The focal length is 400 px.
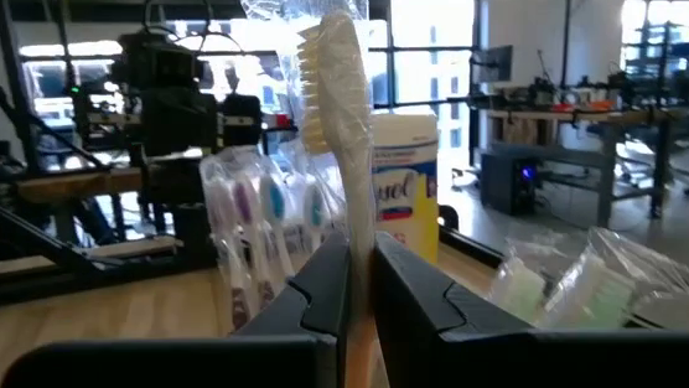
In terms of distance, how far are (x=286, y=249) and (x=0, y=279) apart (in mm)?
531

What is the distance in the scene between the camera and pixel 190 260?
1.847ft

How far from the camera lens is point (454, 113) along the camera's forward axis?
4.609 m

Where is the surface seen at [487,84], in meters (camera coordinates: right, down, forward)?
(1.368, -1.047, 3.890)

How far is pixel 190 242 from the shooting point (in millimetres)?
568

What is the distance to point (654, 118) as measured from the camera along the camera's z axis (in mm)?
2782

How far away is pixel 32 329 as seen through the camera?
431 millimetres

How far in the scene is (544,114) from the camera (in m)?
3.103

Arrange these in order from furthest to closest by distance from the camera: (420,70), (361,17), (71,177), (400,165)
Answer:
(420,70) → (71,177) → (400,165) → (361,17)

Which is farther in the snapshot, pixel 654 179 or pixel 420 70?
pixel 420 70

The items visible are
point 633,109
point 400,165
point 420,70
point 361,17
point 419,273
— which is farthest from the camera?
point 420,70

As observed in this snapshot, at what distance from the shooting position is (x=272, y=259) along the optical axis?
0.713 feet

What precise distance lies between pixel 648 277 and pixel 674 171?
180.35 inches

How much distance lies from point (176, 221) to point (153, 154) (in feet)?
0.609

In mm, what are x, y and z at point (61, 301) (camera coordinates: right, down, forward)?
(-354, 135, 489)

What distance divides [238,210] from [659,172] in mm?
3655

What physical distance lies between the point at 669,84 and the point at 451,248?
3323mm

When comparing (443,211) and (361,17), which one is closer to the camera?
(361,17)

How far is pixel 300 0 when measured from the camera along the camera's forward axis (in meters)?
0.113

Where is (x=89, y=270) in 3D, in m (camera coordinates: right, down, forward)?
(-0.338, 0.102, 0.520)

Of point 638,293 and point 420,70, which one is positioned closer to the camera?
point 638,293

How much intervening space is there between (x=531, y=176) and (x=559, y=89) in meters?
0.851

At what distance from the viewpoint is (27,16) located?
114.50 inches
